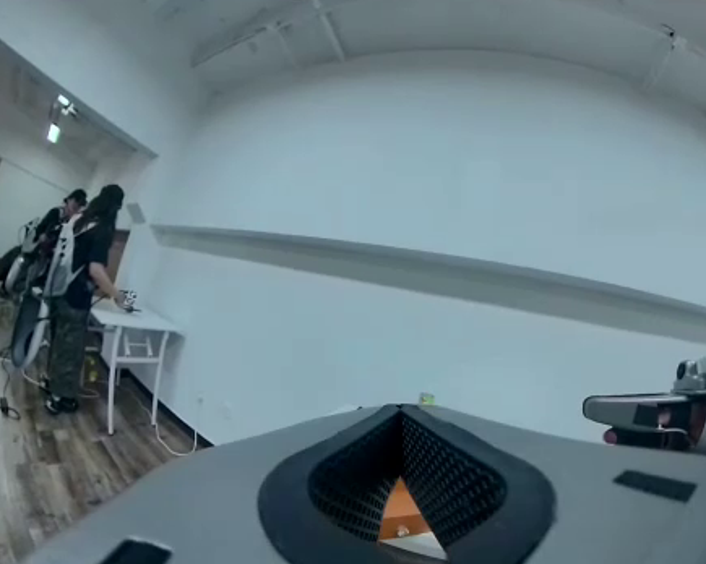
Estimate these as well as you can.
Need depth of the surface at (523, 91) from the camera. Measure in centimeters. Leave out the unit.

101.6

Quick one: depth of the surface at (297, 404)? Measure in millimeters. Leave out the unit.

1262

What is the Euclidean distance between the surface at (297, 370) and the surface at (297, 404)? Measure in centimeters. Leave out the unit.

18.7

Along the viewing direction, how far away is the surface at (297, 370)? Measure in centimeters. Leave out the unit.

130.6

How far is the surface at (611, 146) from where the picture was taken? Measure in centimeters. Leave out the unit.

76.3

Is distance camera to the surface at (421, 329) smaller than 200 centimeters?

yes

